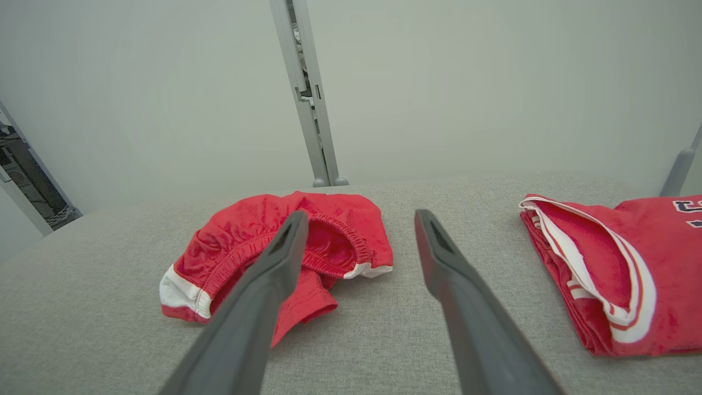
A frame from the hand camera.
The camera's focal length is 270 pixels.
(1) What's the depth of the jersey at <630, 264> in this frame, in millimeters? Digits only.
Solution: 218
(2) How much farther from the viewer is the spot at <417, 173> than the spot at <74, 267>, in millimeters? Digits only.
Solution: 399
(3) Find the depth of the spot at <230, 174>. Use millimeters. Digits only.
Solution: 856
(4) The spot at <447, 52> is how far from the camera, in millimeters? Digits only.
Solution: 616
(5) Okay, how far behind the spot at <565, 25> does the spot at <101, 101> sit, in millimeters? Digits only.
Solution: 225
